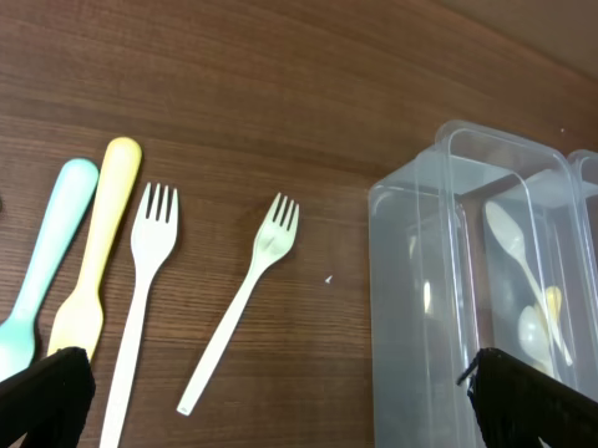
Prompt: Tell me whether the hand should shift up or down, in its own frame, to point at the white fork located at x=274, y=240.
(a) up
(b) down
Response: (b)

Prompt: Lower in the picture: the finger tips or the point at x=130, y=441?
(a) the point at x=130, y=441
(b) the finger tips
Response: (a)

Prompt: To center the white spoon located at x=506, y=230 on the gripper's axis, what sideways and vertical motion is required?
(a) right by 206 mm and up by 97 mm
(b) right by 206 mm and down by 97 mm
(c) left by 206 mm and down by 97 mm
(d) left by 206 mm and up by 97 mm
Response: (b)

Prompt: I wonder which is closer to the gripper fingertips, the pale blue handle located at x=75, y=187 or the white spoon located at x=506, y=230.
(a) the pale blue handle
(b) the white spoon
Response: (a)

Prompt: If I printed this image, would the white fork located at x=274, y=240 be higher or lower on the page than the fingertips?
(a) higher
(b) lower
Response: (a)

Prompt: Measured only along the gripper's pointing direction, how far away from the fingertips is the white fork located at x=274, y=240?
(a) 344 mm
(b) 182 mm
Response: (b)

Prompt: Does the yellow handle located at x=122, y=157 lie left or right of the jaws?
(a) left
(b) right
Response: (a)

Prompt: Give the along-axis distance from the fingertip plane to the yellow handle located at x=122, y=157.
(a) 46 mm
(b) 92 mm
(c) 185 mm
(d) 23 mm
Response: (c)

